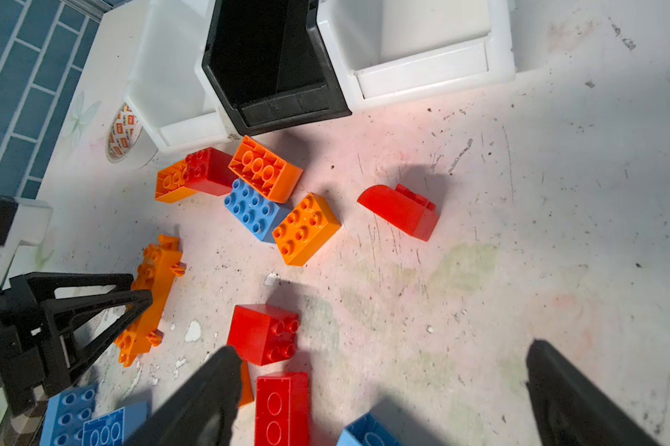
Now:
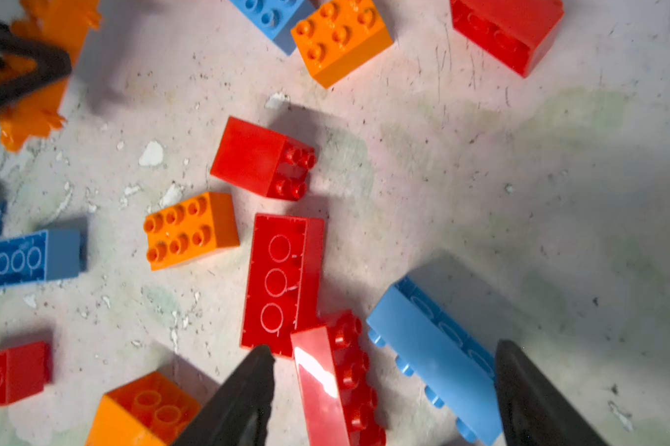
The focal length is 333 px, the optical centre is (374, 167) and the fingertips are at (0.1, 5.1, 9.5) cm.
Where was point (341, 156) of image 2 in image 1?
[316, 317]
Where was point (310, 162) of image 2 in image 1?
[294, 326]
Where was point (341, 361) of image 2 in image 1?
out of view
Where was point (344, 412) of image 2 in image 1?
out of view
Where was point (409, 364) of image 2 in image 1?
out of view
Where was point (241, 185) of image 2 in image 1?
[244, 357]
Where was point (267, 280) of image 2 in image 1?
[268, 432]
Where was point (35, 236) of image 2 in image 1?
[116, 412]
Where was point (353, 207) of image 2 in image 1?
[327, 358]
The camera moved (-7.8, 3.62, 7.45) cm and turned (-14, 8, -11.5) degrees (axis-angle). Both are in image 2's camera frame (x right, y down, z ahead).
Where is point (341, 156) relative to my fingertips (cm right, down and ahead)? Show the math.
Match in image 1: (316, 317)
Lens distortion: small
With the camera's turn undone = (316, 317) rotated by (14, -8, 11.5) degrees = (252, 213)
Shift in x = 252 - 341 = -89 px
Pixels from centre = 252 - 374 = -122 px
Depth = (focal length * move right - pixels from centre * move ahead) / shift = (333 * (-7.8) - (-122) * 7.45) / (-89) = (-2597.4 - (-908.9)) / (-89) = -1688.5 / (-89) = 19.0 cm
Right of the camera = (x - centre x) * depth / focal length = (341 - 374) * 19.0 / 333 = -1.9 cm
Down from the camera = (y - centre y) * depth / focal length = (156 - 167) * 19.0 / 333 = -0.6 cm
From the fingertips = (right, down, depth) - fingertips = (-1.9, -0.6, 19.0) - (0.1, 5.1, 9.5) = (-2.0, -5.7, 9.5) cm
Would closing now pinch that exact spot? no
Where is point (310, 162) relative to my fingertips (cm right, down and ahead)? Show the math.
Match in image 1: (294, 326)
Lens distortion: small
With the camera's turn undone = (294, 326) rotated by (14, -8, 11.5) degrees = (229, 218)
Shift in x = 229 - 310 = -81 px
Pixels from centre = 229 - 374 = -145 px
Depth = (focal length * move right - pixels from centre * move ahead) / shift = (333 * (-7.8) - (-145) * 7.45) / (-81) = (-2597.4 - (-1080.25)) / (-81) = -1517.15 / (-81) = 18.7 cm
Right of the camera = (x - centre x) * depth / focal length = (310 - 374) * 18.7 / 333 = -3.6 cm
Down from the camera = (y - centre y) * depth / focal length = (162 - 167) * 18.7 / 333 = -0.3 cm
From the fingertips = (right, down, depth) - fingertips = (-3.6, -0.3, 18.7) - (0.1, 5.1, 9.5) = (-3.7, -5.4, 9.2) cm
Would closing now pinch that exact spot? no
